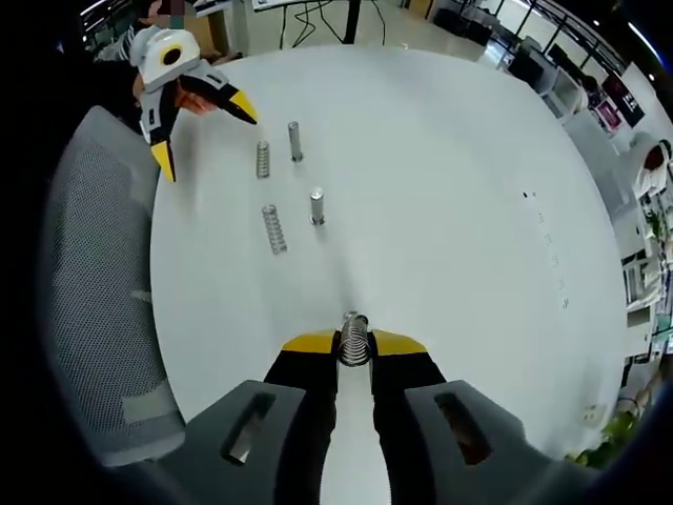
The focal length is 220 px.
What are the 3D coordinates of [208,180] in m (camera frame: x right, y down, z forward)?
(-0.181, -0.085, 0.252)

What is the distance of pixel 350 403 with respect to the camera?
17.8 cm

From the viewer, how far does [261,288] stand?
0.695 ft

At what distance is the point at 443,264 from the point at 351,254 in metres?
0.110

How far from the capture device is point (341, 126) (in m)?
0.308

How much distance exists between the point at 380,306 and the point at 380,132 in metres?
0.257

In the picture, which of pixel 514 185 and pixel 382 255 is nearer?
pixel 382 255

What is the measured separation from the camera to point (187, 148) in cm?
26.9

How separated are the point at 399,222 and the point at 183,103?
13.26 inches

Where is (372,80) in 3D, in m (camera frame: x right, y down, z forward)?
(0.058, -0.332, 0.364)

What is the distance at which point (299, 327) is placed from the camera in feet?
0.665

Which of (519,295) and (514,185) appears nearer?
(519,295)

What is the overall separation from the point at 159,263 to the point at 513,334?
46.8 centimetres

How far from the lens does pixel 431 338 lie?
21.2 centimetres

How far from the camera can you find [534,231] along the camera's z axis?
0.293 meters

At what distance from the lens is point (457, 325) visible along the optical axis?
8.65 inches

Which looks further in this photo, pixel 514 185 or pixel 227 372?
pixel 514 185
